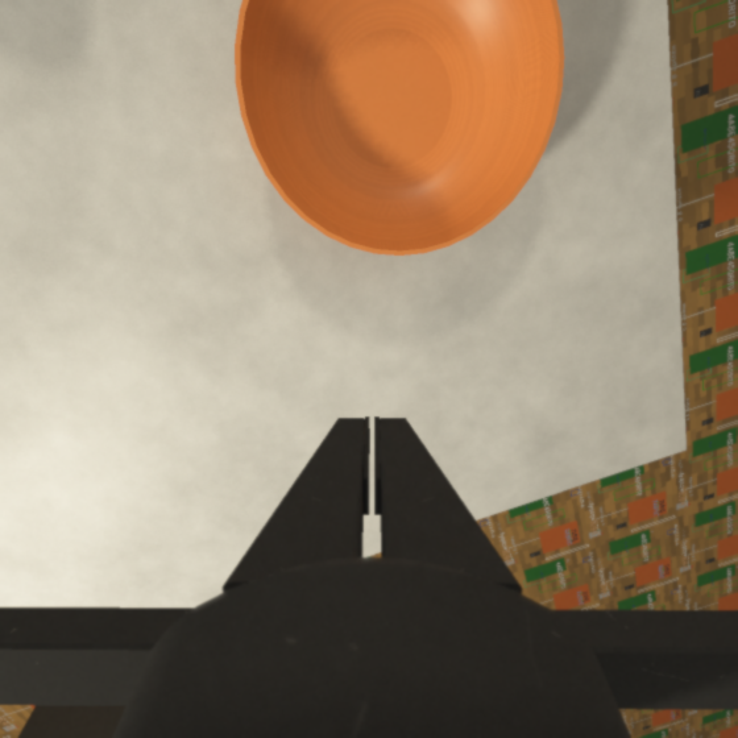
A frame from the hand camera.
sideways and vertical correction to aim the gripper at the bowl at (398, 111)?
Answer: Aligning the claw with the bowl at (398, 111) in the gripper frame takes 0.7 in to the right and 3.4 in up.
sideways and vertical correction to aim the gripper at point (501, 81)?
Answer: Aligning the claw with point (501, 81) in the gripper frame takes 3.2 in to the right and 4.1 in up.
sideways and vertical correction to aim the gripper at point (666, 199)?
Answer: Aligning the claw with point (666, 199) in the gripper frame takes 8.8 in to the right and 1.2 in up.
